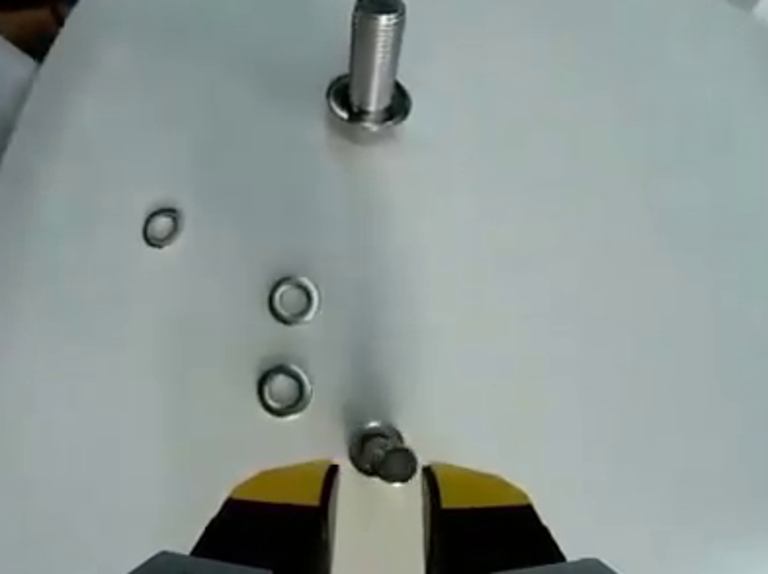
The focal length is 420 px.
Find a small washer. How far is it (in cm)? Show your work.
Pixel: (282, 385)
Endpoints: (258, 390), (311, 390)
Span in the image = 311 - 258 = 53 px
Real span ~ 1.9 cm
Distance = focal length * real span / span in the image = 420 * 1.9 / 53 = 15.1 cm
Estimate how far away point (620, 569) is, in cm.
12.1
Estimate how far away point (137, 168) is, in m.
0.168
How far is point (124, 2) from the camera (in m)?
0.218
